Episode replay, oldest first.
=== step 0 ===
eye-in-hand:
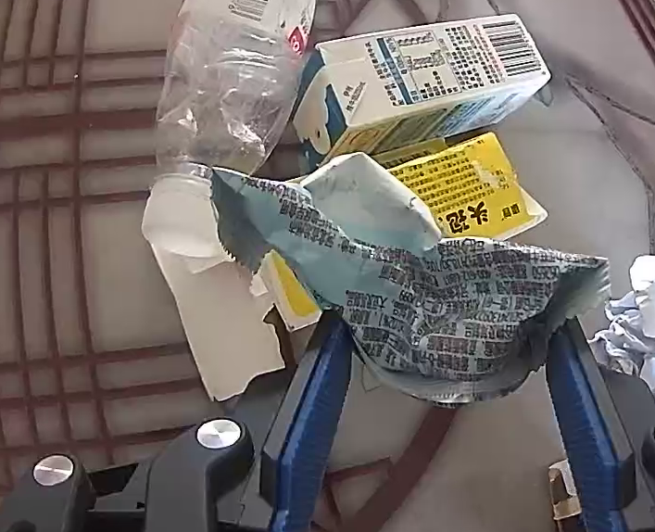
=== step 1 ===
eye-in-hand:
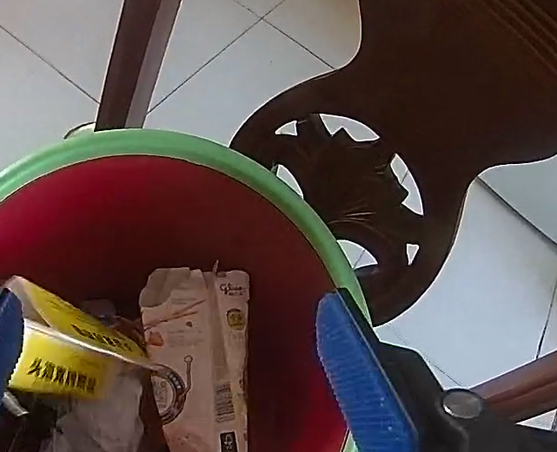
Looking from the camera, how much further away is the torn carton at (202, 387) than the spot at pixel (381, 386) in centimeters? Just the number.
23.7
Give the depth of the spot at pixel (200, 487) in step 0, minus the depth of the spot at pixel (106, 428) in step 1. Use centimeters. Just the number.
-23.1
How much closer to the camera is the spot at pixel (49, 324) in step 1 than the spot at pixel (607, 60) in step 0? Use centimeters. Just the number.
8.8
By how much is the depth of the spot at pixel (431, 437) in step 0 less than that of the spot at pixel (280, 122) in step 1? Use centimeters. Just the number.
10.8
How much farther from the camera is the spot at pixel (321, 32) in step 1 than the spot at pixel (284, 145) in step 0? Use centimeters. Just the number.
130.1
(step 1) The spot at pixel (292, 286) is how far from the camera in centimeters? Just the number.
32.6
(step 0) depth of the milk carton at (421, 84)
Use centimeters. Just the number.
21.6
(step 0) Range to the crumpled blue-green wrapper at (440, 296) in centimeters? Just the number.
11.4
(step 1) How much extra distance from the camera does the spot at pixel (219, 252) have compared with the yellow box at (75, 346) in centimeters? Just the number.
8.7
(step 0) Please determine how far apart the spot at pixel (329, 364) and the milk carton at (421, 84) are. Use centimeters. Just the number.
14.7
